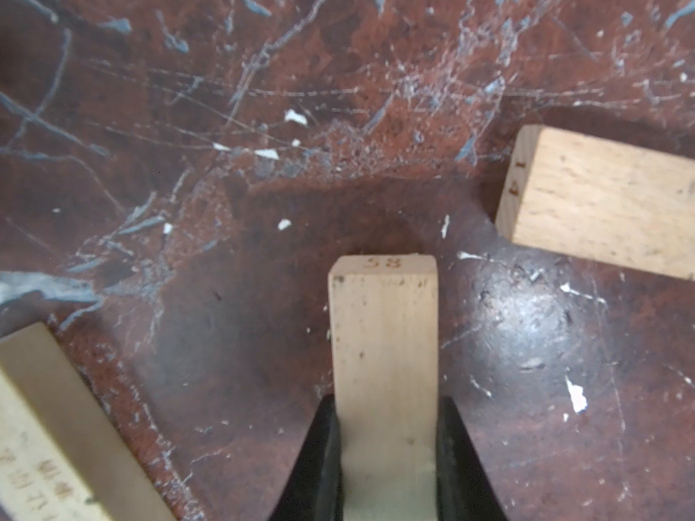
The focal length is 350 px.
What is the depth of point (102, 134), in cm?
8.6
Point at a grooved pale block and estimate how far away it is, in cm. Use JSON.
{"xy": [597, 199], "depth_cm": 7.7}
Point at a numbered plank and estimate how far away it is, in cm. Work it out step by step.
Location: (382, 289)
Edge pixels: (335, 394), (437, 392)
Apparent span = sqrt((437 - 335)**2 + (394 - 392)**2) = 102 px
Actual span ~ 2.4 cm
Depth = focal length * actual span / apparent span = 350 * 2.4 / 102 = 8.2 cm
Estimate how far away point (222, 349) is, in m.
0.10
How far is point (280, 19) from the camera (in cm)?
8.0
